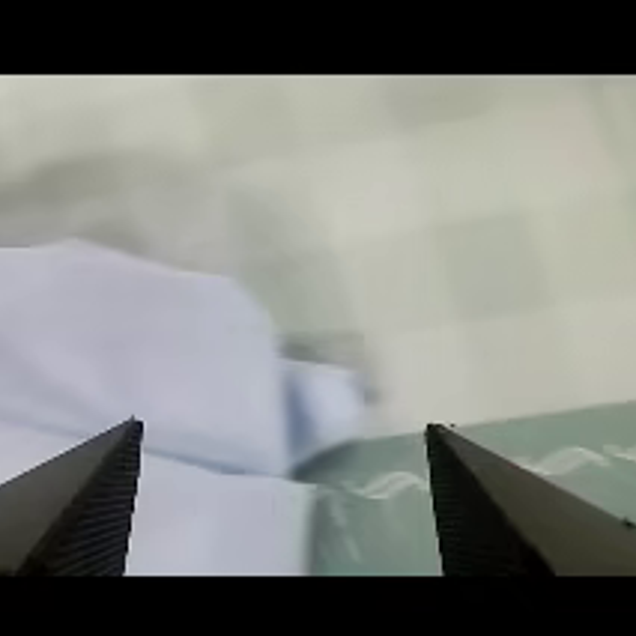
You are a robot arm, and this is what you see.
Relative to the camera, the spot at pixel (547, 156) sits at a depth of 29.0 cm.
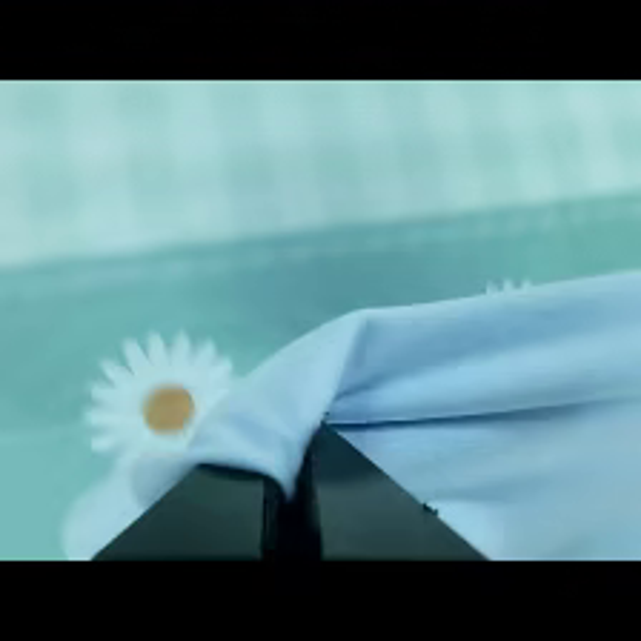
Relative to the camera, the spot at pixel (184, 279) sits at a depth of 52.0 cm.
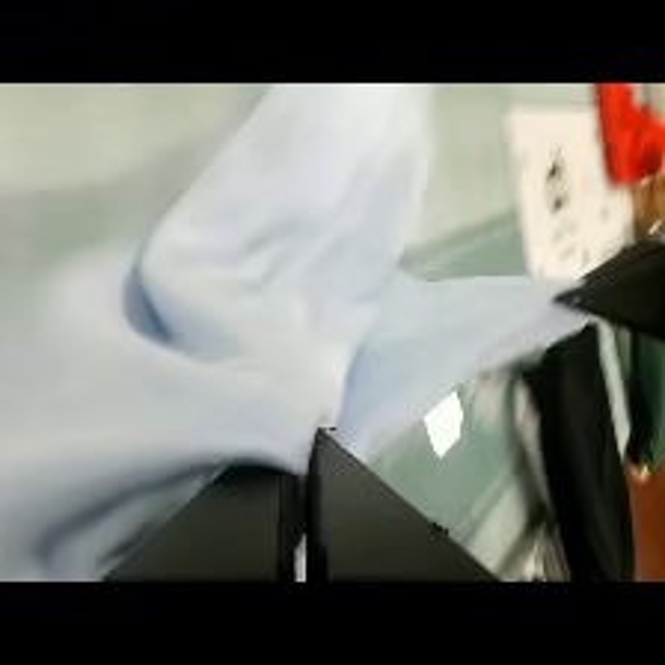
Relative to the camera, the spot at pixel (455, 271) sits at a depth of 70.2 cm.
